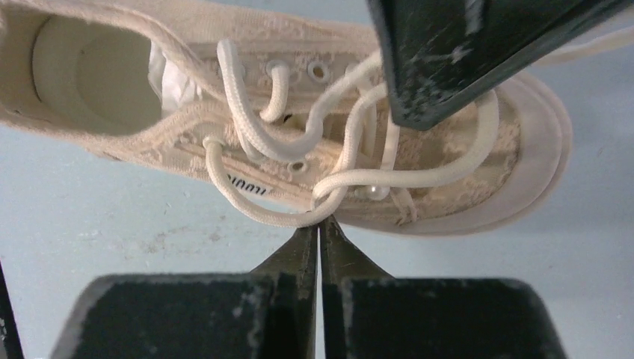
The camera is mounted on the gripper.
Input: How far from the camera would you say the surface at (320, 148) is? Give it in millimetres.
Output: 120mm
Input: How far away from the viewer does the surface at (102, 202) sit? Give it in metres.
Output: 0.195m
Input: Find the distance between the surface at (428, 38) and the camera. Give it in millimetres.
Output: 74mm
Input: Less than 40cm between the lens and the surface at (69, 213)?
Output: Yep
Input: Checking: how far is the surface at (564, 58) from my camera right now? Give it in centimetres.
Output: 17.2cm
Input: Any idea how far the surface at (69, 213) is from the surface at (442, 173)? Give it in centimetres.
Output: 21.7cm
